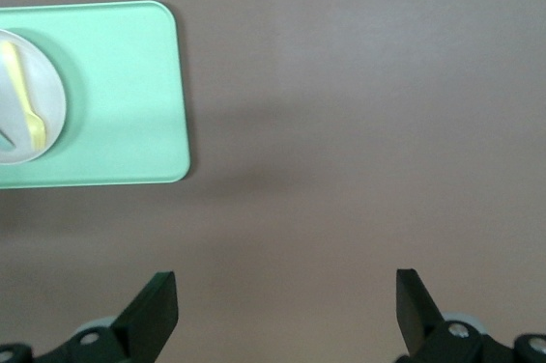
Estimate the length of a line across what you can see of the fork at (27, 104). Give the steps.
True span ≈ 16.1 cm
Edges: (6, 40), (42, 148)
Apparent span = √((42 − 6)² + (148 − 40)²) = 114 px
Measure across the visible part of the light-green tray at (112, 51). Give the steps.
True span ≈ 26.9 cm
Edges: (88, 4), (95, 183)
Apparent span = √((95 − 88)² + (183 − 4)²) = 179 px
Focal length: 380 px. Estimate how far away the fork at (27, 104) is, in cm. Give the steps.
Distance = focal length × true span ÷ apparent span = 380 × 16.1 ÷ 114 = 53.7 cm
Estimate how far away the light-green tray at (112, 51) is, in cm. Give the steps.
Distance = focal length × true span ÷ apparent span = 380 × 26.9 ÷ 179 = 57.1 cm
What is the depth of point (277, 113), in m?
0.555
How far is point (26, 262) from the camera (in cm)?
61.6
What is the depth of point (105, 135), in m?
0.567
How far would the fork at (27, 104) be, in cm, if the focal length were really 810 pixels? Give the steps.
Distance = focal length × true span ÷ apparent span = 810 × 16.1 ÷ 114 = 114.4 cm
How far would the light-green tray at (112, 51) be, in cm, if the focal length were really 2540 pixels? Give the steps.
Distance = focal length × true span ÷ apparent span = 2540 × 26.9 ÷ 179 = 381.7 cm
